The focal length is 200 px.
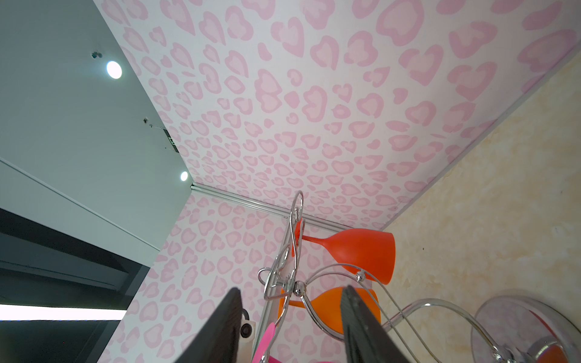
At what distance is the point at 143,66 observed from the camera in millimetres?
607

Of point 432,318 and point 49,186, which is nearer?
point 432,318

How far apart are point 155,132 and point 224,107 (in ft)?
6.31

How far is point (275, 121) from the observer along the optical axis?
2.032 ft

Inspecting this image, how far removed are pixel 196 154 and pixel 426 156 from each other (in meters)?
0.85

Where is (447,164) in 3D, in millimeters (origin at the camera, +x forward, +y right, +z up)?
(545, 426, 46)

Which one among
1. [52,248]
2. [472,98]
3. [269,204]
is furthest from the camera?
[52,248]

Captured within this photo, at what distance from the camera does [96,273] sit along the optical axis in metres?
2.36

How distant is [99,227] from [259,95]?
2119mm

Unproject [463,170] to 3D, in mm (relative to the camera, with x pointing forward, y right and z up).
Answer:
(460, 396, 26)

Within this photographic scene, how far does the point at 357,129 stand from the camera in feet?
1.80

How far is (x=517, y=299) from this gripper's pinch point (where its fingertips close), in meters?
0.38

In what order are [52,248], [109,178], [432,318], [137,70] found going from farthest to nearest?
1. [52,248]
2. [109,178]
3. [137,70]
4. [432,318]

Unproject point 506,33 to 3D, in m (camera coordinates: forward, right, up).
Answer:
(0.322, 0.345, 0.222)

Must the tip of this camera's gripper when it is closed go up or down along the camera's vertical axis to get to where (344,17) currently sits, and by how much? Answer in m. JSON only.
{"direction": "up", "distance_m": 0.333}

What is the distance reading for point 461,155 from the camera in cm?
49.1

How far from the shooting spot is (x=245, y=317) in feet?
1.34

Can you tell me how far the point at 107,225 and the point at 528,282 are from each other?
2567 mm

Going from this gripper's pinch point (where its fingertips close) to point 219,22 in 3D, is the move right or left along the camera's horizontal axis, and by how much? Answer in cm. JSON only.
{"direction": "left", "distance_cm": 15.1}

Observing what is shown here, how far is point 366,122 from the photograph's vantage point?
52.1cm

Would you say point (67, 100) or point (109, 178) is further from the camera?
point (109, 178)

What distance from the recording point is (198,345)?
63 mm

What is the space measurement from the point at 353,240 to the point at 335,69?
1.117ft

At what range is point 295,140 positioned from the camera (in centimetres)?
65.2

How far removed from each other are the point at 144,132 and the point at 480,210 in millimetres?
2471

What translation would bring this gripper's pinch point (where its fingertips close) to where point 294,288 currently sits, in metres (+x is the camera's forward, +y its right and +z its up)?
(0.191, 0.009, -0.088)

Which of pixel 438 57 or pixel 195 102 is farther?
pixel 195 102
